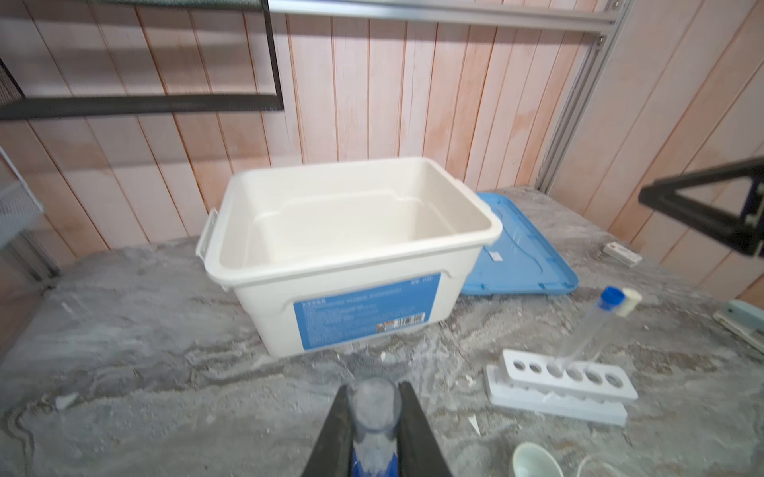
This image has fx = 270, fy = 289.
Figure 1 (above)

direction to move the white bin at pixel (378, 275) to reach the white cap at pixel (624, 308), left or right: right
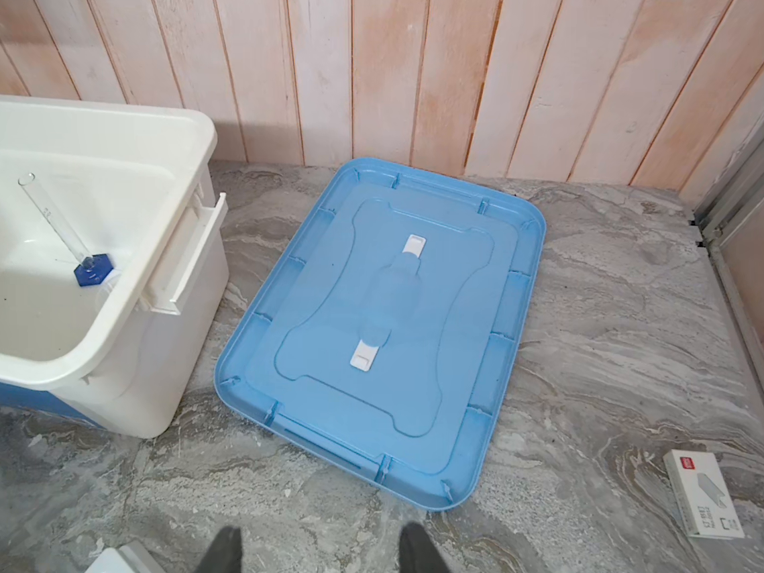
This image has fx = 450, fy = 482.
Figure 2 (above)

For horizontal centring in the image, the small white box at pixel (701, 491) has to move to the left.
